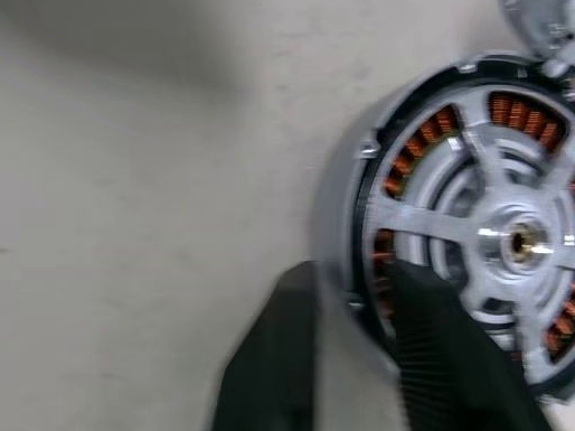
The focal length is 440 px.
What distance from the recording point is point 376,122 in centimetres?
10.7

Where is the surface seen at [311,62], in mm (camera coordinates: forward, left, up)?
(124, -7, 43)

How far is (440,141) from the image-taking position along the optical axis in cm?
11.0

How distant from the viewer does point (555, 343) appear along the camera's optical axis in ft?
0.384

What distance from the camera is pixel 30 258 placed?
0.101 m

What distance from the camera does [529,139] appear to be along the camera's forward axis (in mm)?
116

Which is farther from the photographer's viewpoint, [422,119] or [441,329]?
[422,119]

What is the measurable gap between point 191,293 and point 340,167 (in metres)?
0.050

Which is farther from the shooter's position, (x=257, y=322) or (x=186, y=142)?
(x=186, y=142)

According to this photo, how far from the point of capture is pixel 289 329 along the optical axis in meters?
0.071

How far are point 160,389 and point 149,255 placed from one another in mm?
33

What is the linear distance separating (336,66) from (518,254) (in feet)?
0.233

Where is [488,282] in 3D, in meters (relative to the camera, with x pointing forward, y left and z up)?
(0.107, -0.050, -0.017)

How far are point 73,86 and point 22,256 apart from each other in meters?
0.041

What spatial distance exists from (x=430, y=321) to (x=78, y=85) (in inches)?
3.62

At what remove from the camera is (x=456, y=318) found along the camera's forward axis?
0.071 meters

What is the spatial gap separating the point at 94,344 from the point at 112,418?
19 mm

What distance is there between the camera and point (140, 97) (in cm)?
10.8

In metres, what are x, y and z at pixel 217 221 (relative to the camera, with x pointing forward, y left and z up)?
(0.114, 0.018, -0.002)

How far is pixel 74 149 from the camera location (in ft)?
0.339
